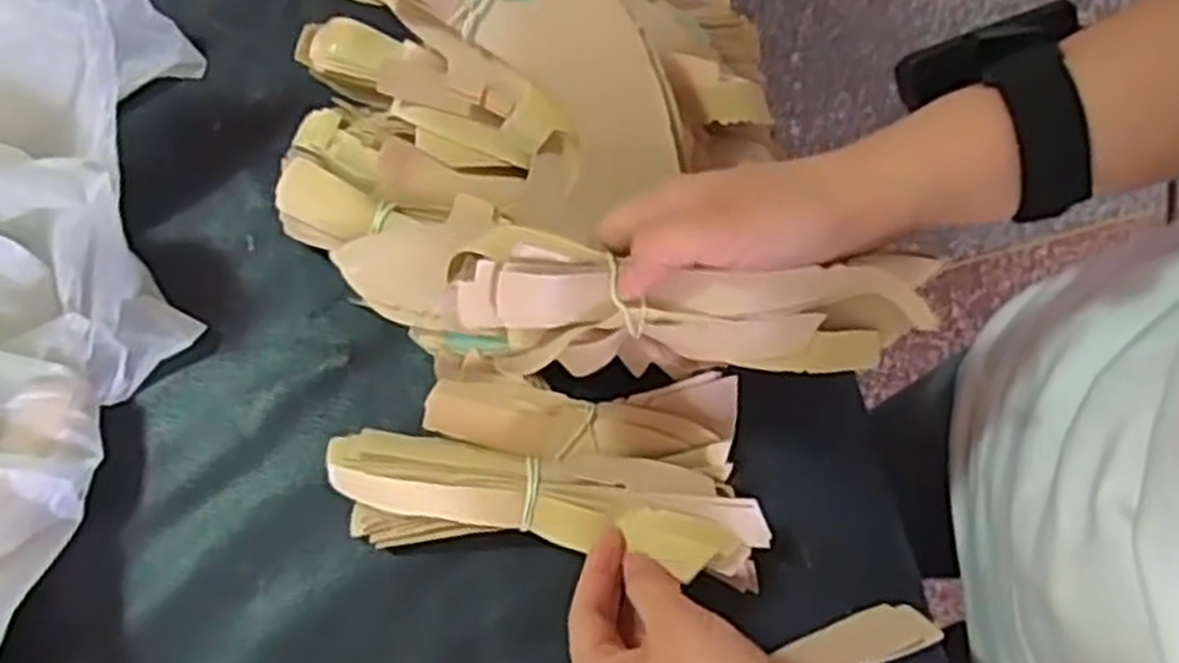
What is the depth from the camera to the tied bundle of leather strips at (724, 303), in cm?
38.3
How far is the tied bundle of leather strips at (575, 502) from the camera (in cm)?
44.2
